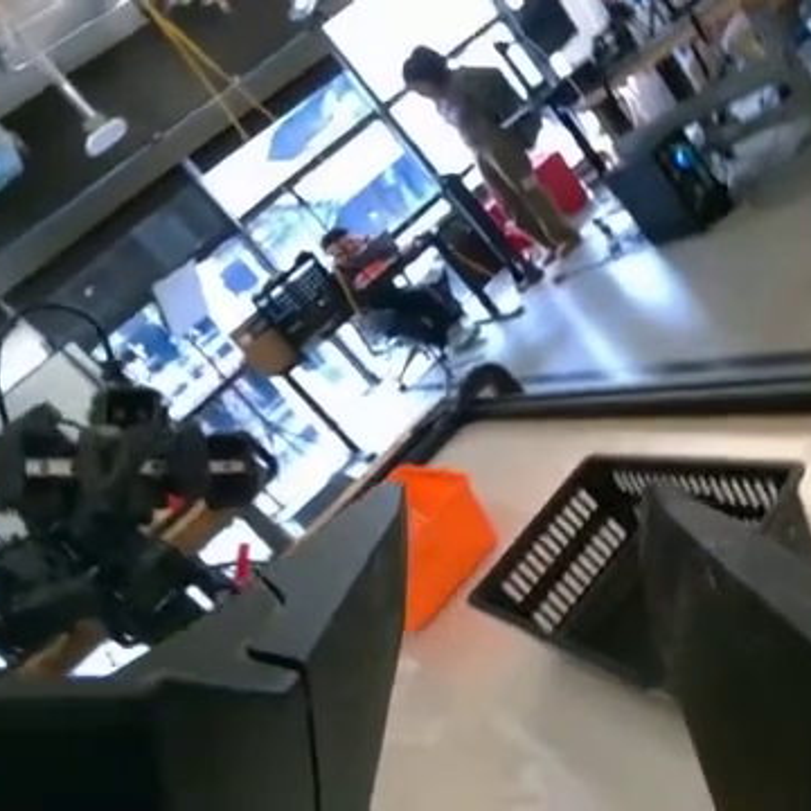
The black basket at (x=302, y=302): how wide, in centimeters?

33.8 cm

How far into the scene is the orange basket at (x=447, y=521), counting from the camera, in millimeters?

530 mm

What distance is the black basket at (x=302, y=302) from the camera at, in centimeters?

326.4 cm

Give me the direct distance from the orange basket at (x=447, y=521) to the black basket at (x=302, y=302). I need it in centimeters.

287.8 cm

